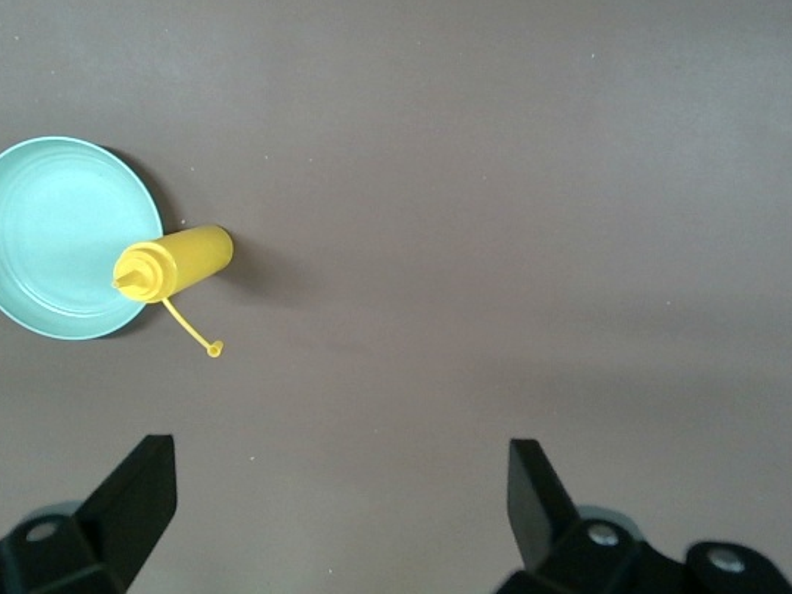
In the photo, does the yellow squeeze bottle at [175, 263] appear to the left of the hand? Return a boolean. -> True
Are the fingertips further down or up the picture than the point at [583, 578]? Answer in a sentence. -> In the picture, the fingertips appear further up.
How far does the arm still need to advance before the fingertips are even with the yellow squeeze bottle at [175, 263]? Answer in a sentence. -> The approach-axis offset between the TCP and the yellow squeeze bottle at [175, 263] is 25.2 cm.
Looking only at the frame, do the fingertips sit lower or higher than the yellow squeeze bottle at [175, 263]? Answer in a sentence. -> In the frame, the fingertips appear lower than the yellow squeeze bottle at [175, 263].
